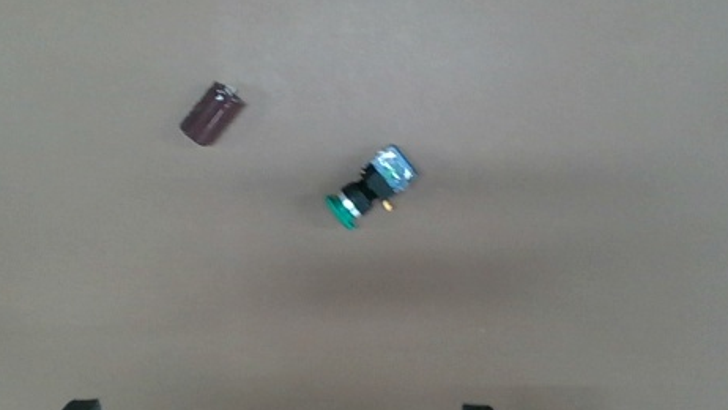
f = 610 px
1. Report the depth value at the green-capped button.
approx. 0.525 m
2. What's the minimum gripper opening that fits around the dark-red cylinder?
approx. 0.034 m
3. How big is the dark-red cylinder along its longest side?
approx. 0.055 m
4. Give the 3D distance separating the green-capped button @ x=369, y=194 and the dark-red cylinder @ x=213, y=114.
approx. 0.151 m
